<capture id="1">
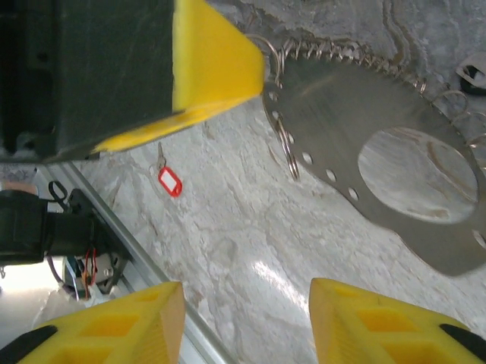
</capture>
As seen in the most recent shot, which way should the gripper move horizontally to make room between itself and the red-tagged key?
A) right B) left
A

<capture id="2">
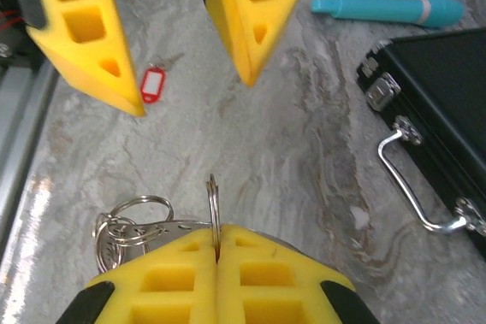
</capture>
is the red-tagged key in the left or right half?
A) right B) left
B

